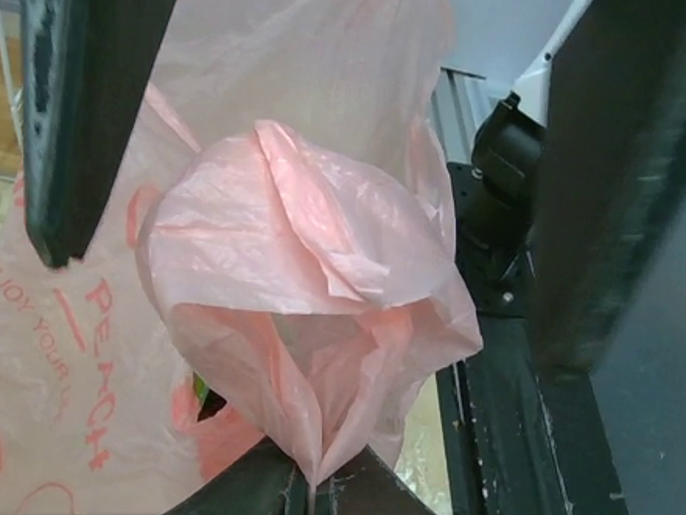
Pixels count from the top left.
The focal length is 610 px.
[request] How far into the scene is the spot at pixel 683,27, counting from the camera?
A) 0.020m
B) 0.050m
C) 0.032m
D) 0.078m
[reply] D) 0.078m
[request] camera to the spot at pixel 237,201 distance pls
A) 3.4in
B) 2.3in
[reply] A) 3.4in
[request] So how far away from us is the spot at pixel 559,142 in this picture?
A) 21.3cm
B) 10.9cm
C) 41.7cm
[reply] B) 10.9cm
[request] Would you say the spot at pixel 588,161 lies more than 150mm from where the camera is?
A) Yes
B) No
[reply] B) No
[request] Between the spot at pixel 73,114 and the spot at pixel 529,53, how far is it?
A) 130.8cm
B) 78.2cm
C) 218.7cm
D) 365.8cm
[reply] B) 78.2cm
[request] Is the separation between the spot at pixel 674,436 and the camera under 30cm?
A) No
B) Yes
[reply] A) No
